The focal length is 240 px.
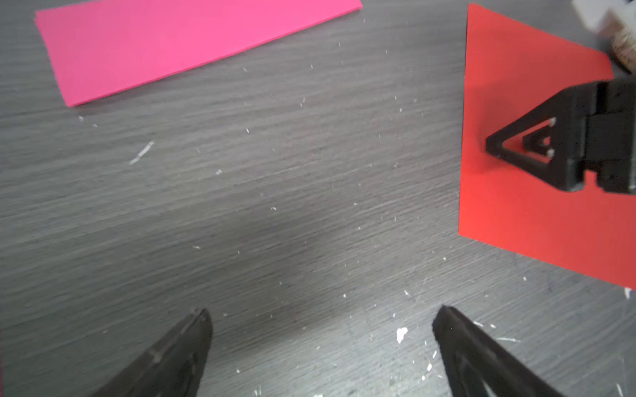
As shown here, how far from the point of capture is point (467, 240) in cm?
21.1

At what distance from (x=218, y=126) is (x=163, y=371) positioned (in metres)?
0.174

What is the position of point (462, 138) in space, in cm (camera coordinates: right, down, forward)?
(14.8, -5.8, 24.2)

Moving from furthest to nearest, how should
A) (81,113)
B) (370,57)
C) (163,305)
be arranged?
(370,57) → (81,113) → (163,305)

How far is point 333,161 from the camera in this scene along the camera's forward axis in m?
0.211

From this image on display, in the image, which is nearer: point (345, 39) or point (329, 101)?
point (329, 101)

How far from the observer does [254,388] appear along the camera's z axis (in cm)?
15.8

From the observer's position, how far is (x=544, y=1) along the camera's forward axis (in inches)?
13.28

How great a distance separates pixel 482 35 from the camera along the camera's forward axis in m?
0.292

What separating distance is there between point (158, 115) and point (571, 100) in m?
0.305

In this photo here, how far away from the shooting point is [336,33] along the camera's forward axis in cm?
25.5

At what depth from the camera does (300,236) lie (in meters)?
0.189

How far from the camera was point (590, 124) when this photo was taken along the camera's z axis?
0.150 meters

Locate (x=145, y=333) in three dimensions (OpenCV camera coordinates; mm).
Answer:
(-112, 81, 157)

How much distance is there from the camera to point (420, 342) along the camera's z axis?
18.2 cm

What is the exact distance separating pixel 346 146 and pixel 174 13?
21.0 cm

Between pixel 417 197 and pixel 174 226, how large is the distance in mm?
200

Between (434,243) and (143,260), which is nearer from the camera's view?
(143,260)

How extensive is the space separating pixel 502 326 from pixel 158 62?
14.14 inches

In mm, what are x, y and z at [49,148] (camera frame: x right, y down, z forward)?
(-202, -36, 177)

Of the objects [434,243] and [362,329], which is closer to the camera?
[362,329]

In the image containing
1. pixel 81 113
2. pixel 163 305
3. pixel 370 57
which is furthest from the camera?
pixel 370 57

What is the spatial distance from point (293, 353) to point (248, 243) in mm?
78
